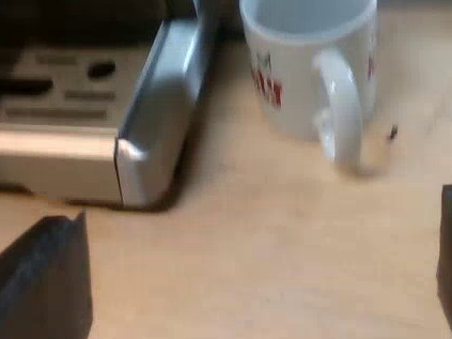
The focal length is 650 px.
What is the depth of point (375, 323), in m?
0.33
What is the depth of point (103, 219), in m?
0.40
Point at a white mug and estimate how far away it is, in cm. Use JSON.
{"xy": [308, 11], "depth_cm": 42.9}
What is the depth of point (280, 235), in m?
0.38
